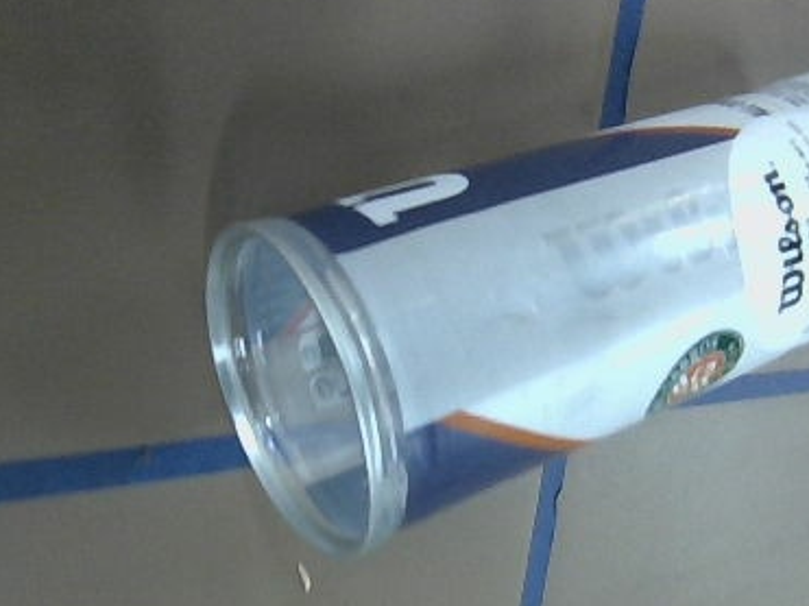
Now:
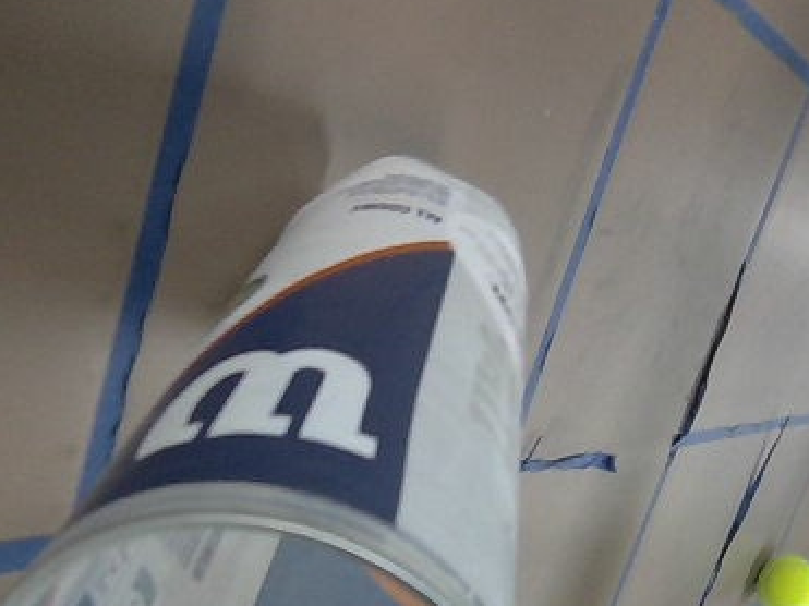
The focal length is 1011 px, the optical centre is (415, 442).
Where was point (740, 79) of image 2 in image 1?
out of view
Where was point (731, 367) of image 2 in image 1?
out of view
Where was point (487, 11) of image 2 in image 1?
out of view
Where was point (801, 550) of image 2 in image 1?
out of view
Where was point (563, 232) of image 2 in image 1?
out of view
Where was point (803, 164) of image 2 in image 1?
out of view
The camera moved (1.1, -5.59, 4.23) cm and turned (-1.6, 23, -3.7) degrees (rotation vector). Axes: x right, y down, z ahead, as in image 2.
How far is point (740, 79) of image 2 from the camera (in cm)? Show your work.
Match in image 1: out of view, so can't triangulate
Depth by eye ≈ 51.6 cm
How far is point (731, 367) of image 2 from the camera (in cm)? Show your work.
Match in image 1: out of view, so can't triangulate
Depth by eye ≈ 66.4 cm
